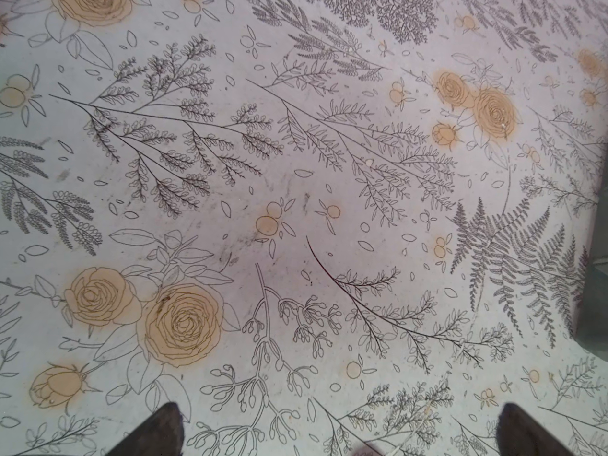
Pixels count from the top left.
Question: How far away does the spot at pixel [5, 379] sit from the point where this was shot (m)? Leave out the unit.
Answer: 0.160

Question: Which is nearer to the camera, would you say: the spot at pixel [453, 429] or the spot at pixel [259, 37]?
Answer: spot at pixel [453, 429]

Question: How far off is the spot at pixel [268, 103] from whoever took this picture (m)? Leave out the unit.
Answer: 0.213

Question: Given 0.3 metres, is the spot at pixel [259, 165] nearer the camera than that? Yes or no?
Answer: Yes

